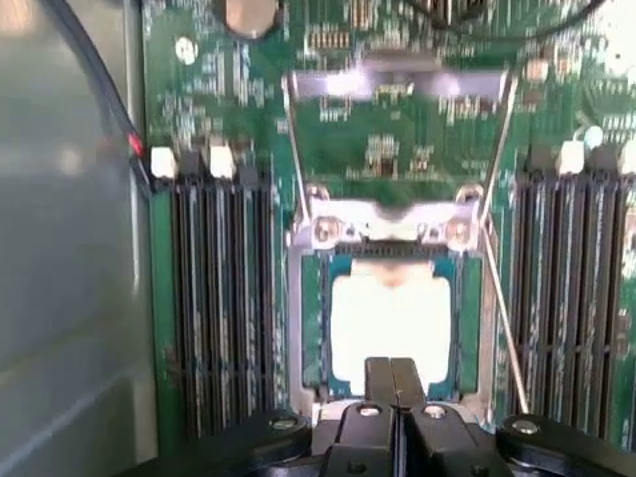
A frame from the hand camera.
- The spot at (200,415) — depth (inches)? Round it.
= 8
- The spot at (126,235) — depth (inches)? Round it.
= 8
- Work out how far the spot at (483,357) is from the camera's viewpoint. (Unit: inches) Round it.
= 7
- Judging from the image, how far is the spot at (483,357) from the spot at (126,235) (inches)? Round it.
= 5
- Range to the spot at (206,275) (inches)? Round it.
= 8
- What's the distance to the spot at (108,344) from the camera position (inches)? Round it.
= 7
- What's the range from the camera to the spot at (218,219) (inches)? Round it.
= 8
